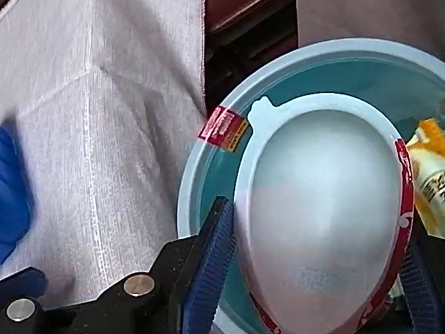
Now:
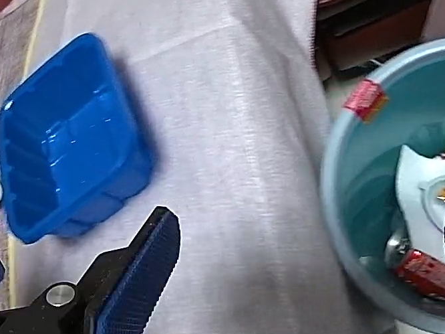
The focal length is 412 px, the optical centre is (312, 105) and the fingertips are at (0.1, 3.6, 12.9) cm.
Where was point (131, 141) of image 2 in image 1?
out of view
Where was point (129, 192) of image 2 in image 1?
[13, 236]
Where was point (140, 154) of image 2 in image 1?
[17, 202]
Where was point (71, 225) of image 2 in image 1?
out of view
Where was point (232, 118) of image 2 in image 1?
[80, 161]
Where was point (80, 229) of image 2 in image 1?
out of view
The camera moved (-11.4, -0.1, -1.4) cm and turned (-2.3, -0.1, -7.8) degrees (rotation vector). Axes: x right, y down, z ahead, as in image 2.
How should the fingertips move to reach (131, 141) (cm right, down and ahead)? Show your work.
Same point in image 1: out of view, so can't triangulate
Depth by eye ≈ 22.8 cm
Right of the camera ≈ -10.8 cm
Down from the camera ≈ 2.2 cm
From the fingertips = (right, down, depth) - fingertips = (-10.8, 2.2, 22.8) - (0.1, 3.6, 12.9) = (-10.9, -1.4, 9.9) cm
Would the fingertips close on that exact spot? no
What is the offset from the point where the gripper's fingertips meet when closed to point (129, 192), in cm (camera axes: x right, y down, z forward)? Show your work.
Same point in image 1: (13, 236)
Lens distortion: too large to triangulate
Depth by eye ≈ 25.7 cm
Right of the camera ≈ -12.5 cm
Down from the camera ≈ 6.0 cm
From the fingertips = (right, down, depth) - fingertips = (-12.5, 6.0, 25.7) - (0.1, 3.6, 12.9) = (-12.6, 2.4, 12.8) cm
Would the fingertips close on that exact spot? no
